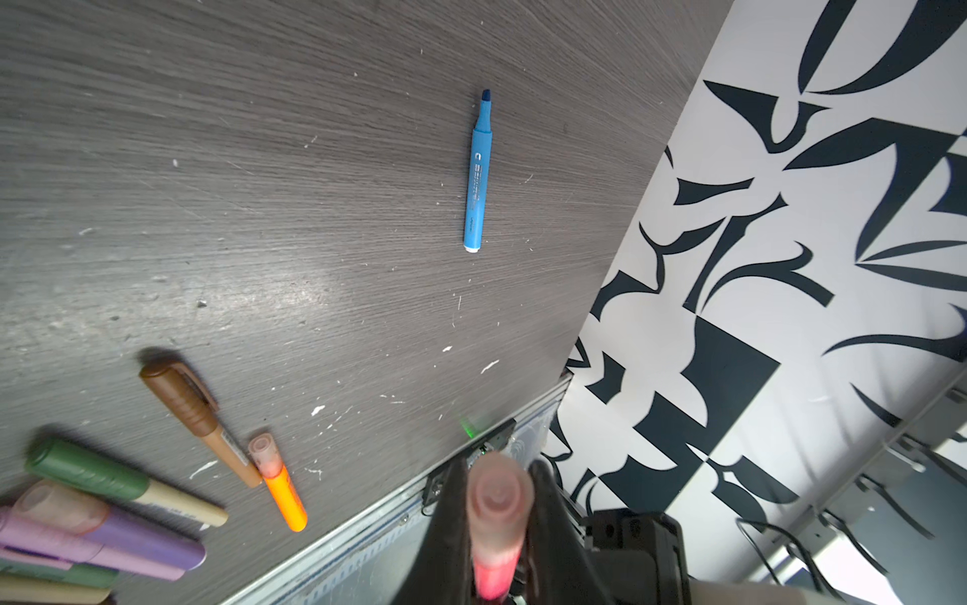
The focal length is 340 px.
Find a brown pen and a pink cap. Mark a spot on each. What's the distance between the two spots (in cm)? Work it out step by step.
Brown pen: at (169, 379), depth ≈ 18.1 cm
Pink cap: at (498, 482), depth ≈ 7.4 cm
Offset in the image plane ≈ 17.5 cm
Depth offset = 18.1 - 7.4 = 10.7 cm
Total distance = √(offset in the image plane² + depth offset²) = √(17.5² + 10.7²) = 20.5 cm
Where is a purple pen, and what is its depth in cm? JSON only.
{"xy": [92, 526], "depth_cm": 18.7}
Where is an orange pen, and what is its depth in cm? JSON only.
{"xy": [263, 448], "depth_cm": 25.4}
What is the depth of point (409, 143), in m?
0.225
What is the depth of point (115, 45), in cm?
12.4
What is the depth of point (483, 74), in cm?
23.9
